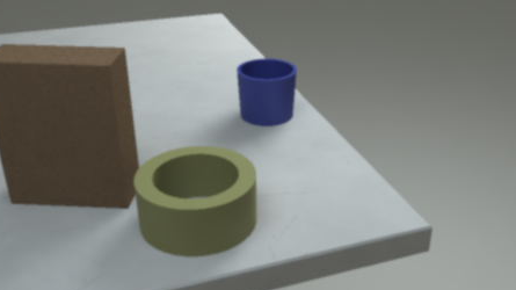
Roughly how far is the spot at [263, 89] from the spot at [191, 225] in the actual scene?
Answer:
24.8 cm
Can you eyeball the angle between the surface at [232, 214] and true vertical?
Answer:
0 degrees
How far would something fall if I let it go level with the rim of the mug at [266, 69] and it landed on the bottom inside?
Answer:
5.8 cm
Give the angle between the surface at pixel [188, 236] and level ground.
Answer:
90 degrees
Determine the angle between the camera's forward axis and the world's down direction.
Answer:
61 degrees
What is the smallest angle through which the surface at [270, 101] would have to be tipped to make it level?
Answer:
87 degrees
